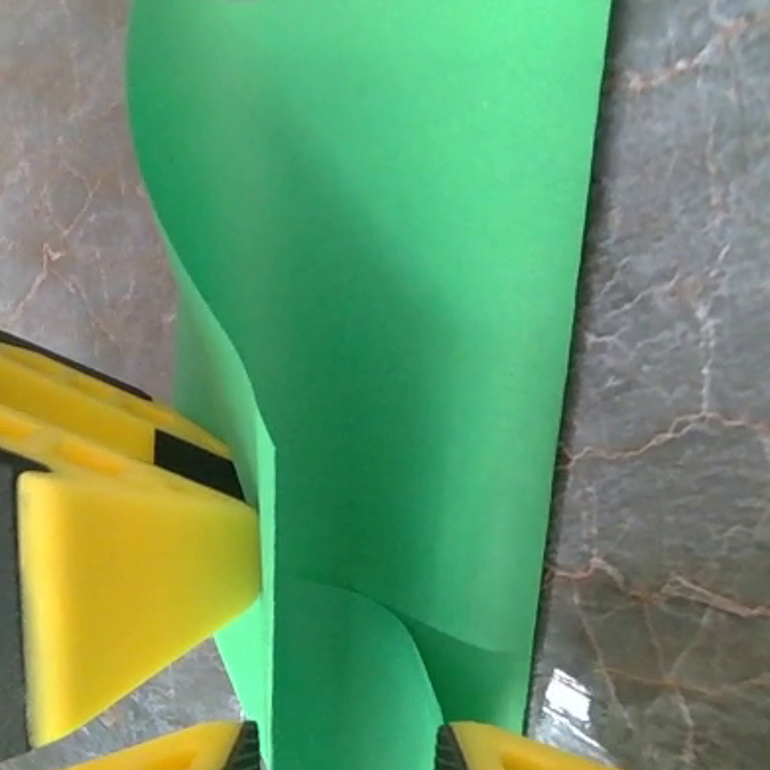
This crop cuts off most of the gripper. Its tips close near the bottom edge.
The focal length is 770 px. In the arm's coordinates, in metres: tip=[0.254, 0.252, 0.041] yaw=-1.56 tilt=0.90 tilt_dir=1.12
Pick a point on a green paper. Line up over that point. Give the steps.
Green paper: pixel (367, 168)
Spot straight below the gripper: (475, 703)
Error right in the image ≈ -0.020 m
Error up in the image ≈ 0.077 m
Image right, in the arm's axes = (cos(yaw), sin(yaw)) = (cos(-1.56), sin(-1.56)) = (0.011, -1.000)
Image up, in the arm's axes = (-sin(yaw), cos(yaw)) = (1.000, 0.011)
Move = error right × image right + error up × image up = -0.020 × (0.011, -1.000) + 0.077 × (1.000, 0.011) = (0.077, 0.021) m
Target = tip + move = (0.254, 0.252) + (0.077, 0.021) = (0.331, 0.273) m
Length of the move = √(0.077² + 0.021²) = 0.080 m
Lined up before moving (within 0.02 m)? 0.080 ≥ 0.02, so no
